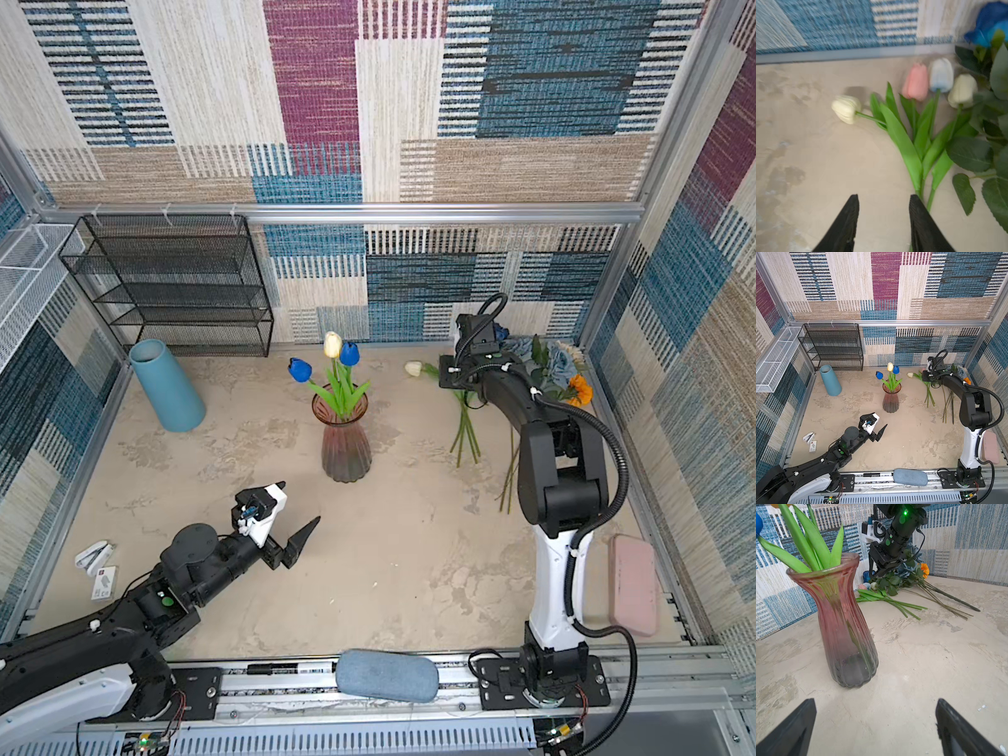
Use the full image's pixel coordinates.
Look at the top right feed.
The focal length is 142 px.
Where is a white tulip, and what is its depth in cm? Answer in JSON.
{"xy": [846, 108], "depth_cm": 19.3}
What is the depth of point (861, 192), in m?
0.195
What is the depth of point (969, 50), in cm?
21.7
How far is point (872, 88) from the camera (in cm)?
23.0
